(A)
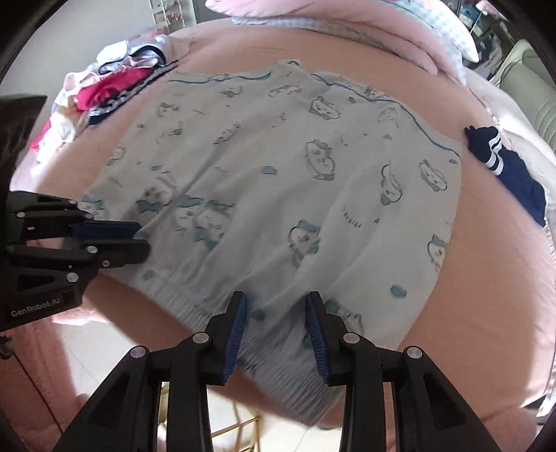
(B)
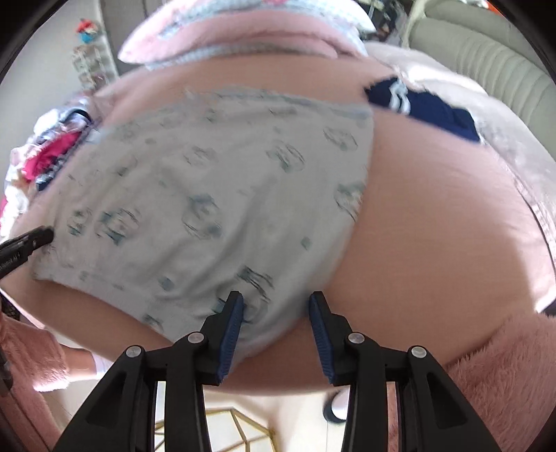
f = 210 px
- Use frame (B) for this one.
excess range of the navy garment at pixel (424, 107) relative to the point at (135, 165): 5.6 centimetres
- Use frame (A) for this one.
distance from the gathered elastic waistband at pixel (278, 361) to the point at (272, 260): 6.9 centimetres
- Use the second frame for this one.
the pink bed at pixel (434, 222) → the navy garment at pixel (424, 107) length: 25.8 centimetres
